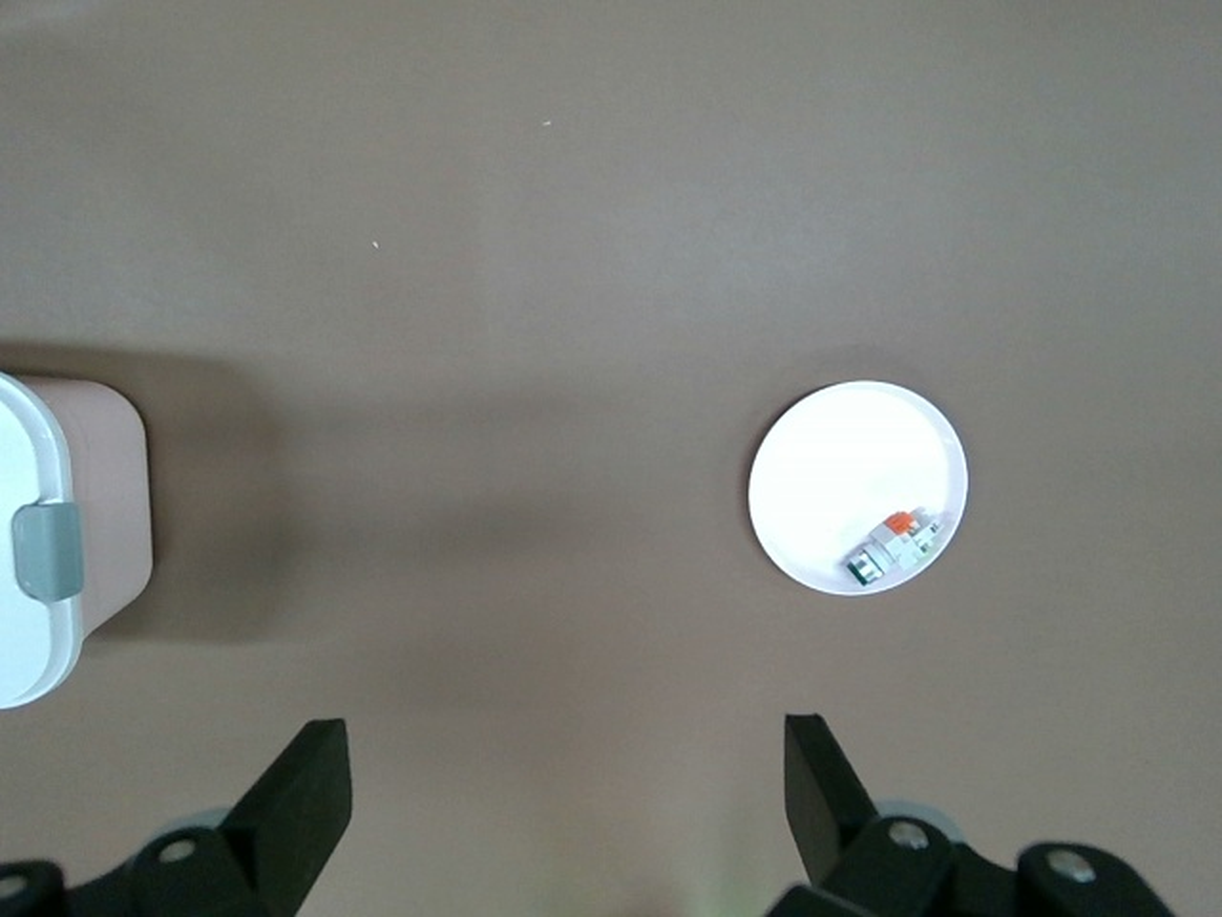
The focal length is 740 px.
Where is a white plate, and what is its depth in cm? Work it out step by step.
Pixel: (860, 453)
Endpoints: (780, 566), (937, 410)
Size in pixels = sqrt((937 - 780)^2 + (566 - 410)^2) = 221 px
Real size: about 18.6 cm
Distance from the camera = focal length * real size / size in pixels = 740 * 18.6 / 221 = 62.3 cm
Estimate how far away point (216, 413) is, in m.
0.62
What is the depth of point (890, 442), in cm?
62.7
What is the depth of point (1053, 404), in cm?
62.7
